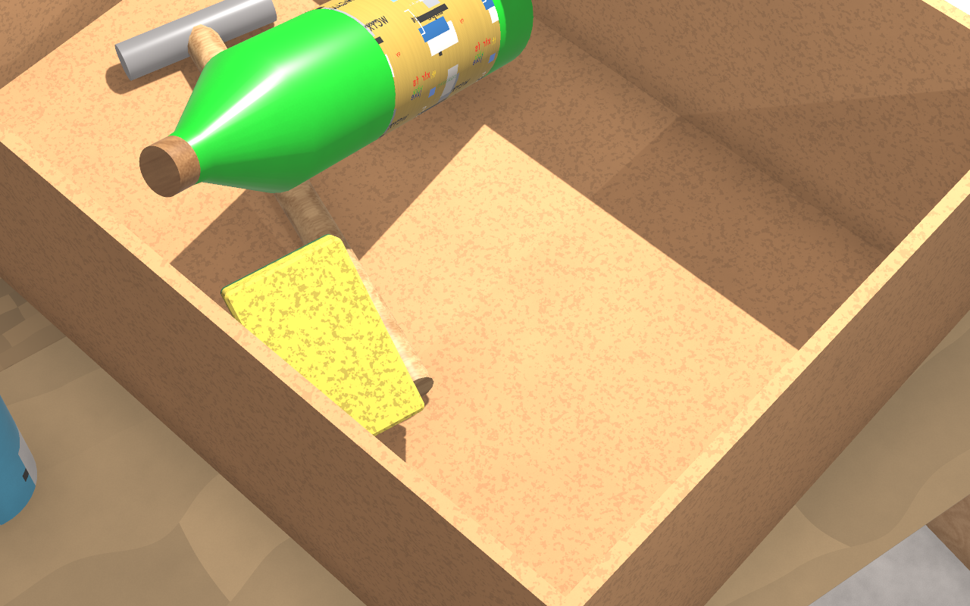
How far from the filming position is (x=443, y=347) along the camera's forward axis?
1.021m

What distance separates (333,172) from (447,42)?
0.130m

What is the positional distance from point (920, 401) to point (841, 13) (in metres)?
0.242

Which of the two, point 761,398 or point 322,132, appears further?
point 322,132

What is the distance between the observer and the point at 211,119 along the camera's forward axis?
0.906 m

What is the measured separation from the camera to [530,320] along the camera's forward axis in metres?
1.031

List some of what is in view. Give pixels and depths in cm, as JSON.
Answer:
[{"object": "sponge", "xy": [327, 332], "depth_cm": 93.0}]

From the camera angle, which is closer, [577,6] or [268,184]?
[268,184]

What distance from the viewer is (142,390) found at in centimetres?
97.9

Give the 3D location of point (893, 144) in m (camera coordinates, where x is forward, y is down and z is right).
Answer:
(0.976, -0.094, 0.242)

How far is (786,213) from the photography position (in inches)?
42.22

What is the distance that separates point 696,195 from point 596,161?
7.0cm

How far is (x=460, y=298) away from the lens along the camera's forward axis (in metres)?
1.040

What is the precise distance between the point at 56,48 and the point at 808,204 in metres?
0.529

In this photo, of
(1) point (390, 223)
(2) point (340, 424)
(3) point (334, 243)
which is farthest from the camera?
(1) point (390, 223)

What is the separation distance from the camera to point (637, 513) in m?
0.960

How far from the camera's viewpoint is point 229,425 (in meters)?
0.886

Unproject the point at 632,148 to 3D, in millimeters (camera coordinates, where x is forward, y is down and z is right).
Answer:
(1102, -103, 99)
